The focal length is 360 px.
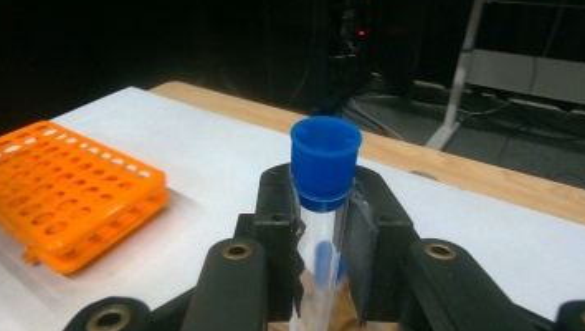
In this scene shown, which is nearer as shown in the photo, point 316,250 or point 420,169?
point 316,250

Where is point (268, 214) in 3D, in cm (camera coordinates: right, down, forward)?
(-0.5, 1.0, 7.2)

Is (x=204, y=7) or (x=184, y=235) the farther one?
(x=204, y=7)

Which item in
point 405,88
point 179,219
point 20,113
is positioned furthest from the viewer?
point 405,88

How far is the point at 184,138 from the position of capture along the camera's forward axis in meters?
0.512

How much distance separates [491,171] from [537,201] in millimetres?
63

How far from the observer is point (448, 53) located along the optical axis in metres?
1.973

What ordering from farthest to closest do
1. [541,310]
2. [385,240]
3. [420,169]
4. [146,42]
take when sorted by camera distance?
[146,42], [420,169], [541,310], [385,240]

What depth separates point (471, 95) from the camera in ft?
6.659

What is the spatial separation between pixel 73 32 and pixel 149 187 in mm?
1091

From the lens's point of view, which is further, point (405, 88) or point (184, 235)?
point (405, 88)

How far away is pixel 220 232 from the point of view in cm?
35.3

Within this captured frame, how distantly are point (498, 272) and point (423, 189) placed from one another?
4.64 inches

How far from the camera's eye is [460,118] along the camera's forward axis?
184.2 centimetres

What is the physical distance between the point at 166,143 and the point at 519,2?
5.193 ft

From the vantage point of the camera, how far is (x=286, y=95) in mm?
1693

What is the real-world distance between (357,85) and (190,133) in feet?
5.653

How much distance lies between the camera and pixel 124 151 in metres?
0.485

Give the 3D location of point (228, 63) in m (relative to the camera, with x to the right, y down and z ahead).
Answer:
(-0.294, -0.467, 1.658)

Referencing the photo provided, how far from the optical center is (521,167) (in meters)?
1.491

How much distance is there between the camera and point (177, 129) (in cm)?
53.2

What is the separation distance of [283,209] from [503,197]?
41.9 cm

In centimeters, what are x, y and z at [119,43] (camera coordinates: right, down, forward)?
(-64.1, -45.0, 132.0)
